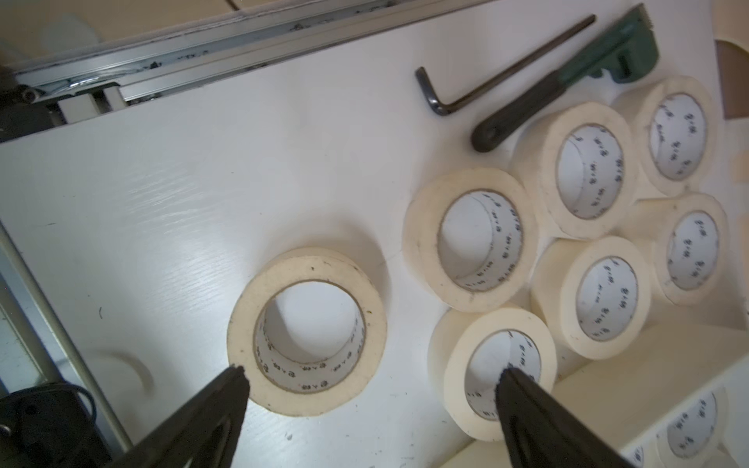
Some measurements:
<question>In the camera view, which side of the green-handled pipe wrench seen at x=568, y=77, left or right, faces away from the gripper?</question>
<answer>right</answer>
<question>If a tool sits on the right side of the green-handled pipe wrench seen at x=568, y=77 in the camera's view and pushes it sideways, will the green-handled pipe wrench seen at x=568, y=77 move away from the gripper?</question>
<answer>no</answer>
